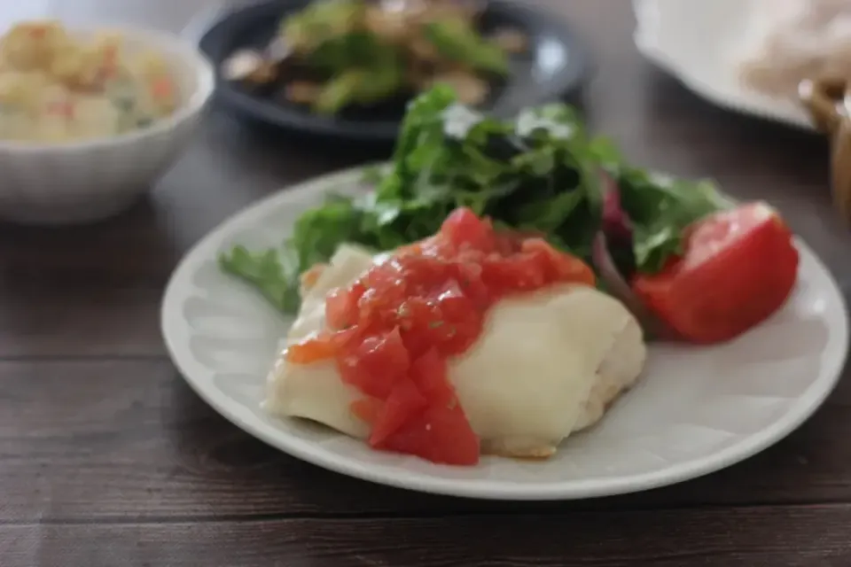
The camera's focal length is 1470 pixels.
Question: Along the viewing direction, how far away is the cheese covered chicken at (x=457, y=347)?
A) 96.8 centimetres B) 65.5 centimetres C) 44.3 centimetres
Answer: C) 44.3 centimetres

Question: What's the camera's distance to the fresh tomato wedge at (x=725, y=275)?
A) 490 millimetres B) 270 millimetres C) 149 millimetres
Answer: A) 490 millimetres

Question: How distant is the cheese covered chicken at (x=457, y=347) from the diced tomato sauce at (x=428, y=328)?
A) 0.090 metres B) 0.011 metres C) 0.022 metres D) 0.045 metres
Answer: B) 0.011 metres

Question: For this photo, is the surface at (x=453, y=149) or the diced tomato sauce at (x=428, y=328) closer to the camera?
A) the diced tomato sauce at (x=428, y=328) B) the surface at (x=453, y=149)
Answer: A) the diced tomato sauce at (x=428, y=328)

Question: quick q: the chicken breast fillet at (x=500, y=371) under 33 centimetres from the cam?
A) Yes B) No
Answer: B) No

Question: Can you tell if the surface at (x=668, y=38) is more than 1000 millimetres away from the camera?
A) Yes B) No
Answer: B) No

